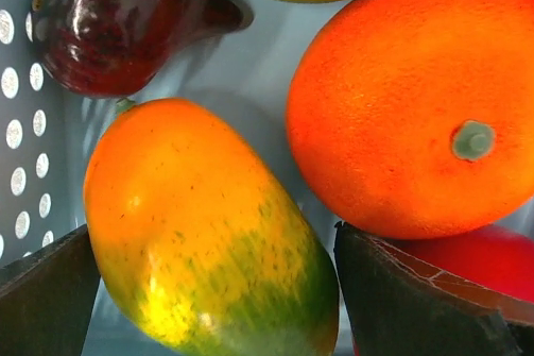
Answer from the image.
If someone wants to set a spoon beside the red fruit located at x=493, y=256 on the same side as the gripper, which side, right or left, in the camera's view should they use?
left
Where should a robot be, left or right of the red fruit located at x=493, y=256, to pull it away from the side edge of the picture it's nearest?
left
